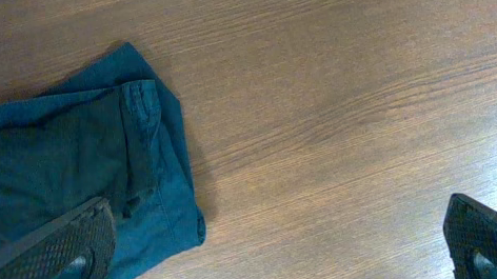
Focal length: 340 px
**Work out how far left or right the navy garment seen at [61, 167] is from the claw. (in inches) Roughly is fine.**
Measured sideways from the fingers, the position of the navy garment seen at [61, 167] is 10 in left.

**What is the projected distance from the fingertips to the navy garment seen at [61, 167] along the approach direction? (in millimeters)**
Ignoring sideways offset, the navy garment seen at [61, 167] is ahead of the fingertips along the approach axis by 236 mm.

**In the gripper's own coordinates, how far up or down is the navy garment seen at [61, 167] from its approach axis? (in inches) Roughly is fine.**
The TCP, moving up or down in the gripper's frame to center on the navy garment seen at [61, 167], needs to go 7 in down.

